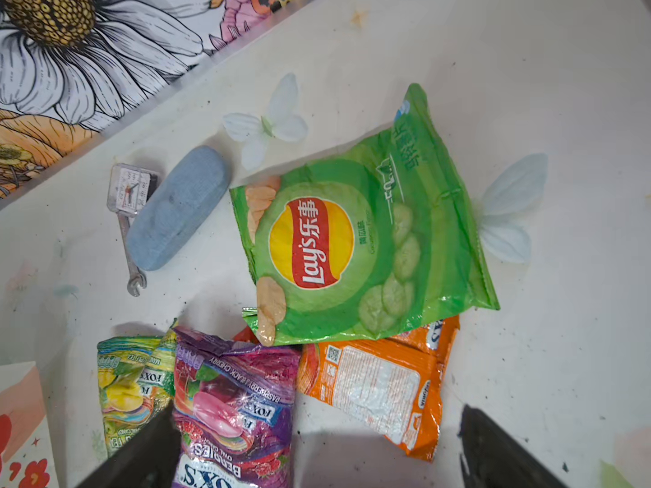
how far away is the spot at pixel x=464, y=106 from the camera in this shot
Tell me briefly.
About 284 millimeters from the camera.

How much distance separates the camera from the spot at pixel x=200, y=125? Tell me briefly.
About 394 millimeters from the camera.

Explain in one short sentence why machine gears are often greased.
Grease reduces friction and wear between the gear teeth.

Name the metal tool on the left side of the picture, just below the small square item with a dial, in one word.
Wrench

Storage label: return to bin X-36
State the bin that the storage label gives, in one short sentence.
The label gives bin X-36.

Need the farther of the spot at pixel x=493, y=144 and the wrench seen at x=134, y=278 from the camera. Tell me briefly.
The more distant is the wrench seen at x=134, y=278.

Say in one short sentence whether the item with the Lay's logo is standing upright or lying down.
It is lying down on the surface.

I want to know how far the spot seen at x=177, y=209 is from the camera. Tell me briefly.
That's 338 millimeters.

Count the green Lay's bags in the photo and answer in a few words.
One bag.

